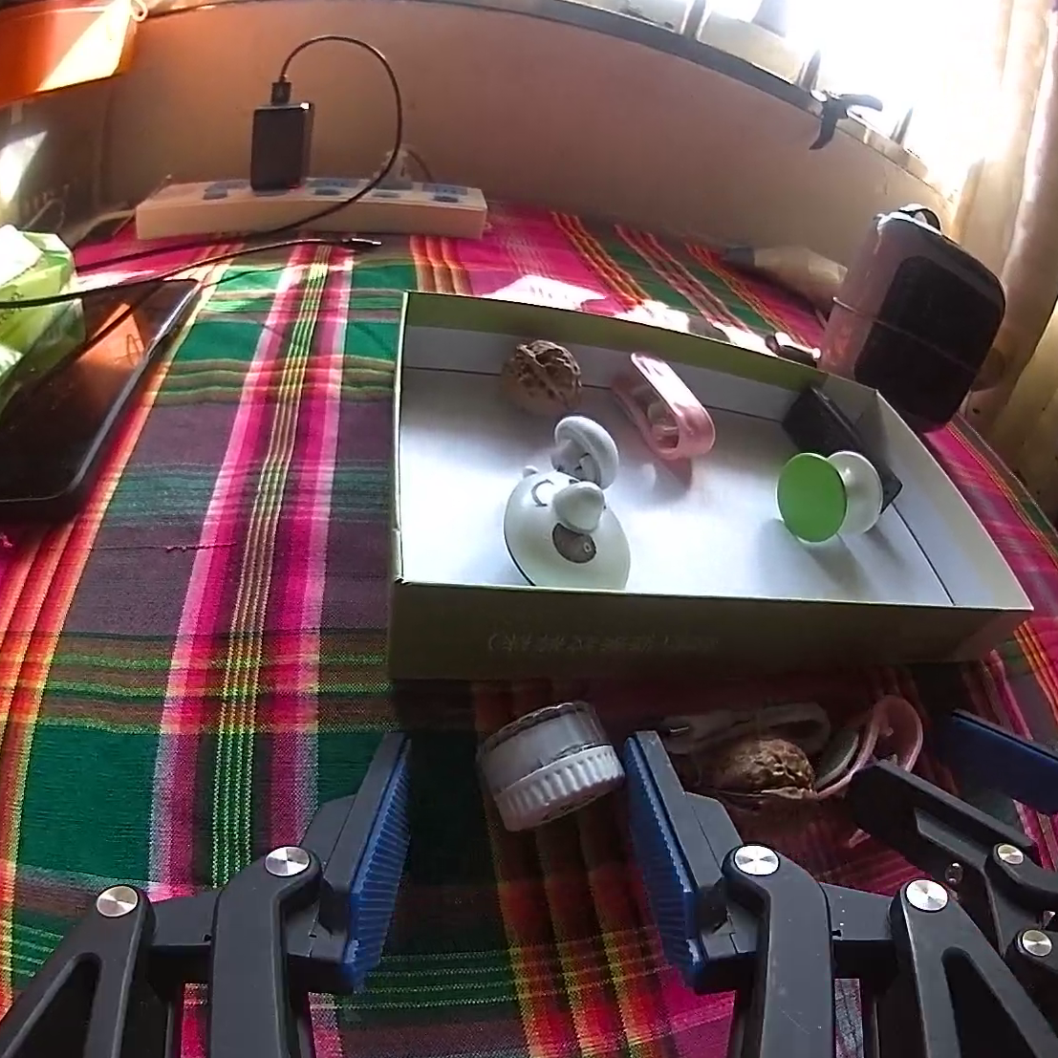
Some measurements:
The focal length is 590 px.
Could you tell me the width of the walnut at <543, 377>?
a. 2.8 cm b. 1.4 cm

a. 2.8 cm

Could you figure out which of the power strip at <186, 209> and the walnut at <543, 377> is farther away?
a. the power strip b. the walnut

a. the power strip

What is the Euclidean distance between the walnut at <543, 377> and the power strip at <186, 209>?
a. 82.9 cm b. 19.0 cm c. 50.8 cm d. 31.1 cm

d. 31.1 cm

